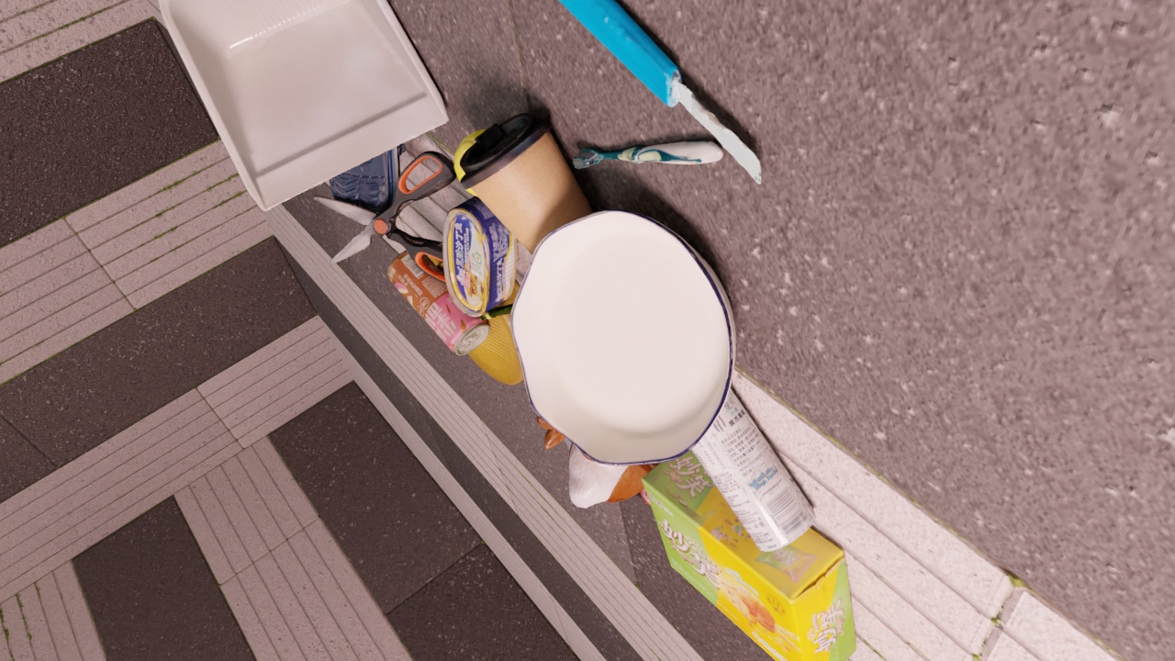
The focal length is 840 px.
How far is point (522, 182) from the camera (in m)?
0.686
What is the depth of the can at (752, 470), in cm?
72.2
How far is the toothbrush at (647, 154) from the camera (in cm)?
61.8
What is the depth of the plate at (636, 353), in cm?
67.5
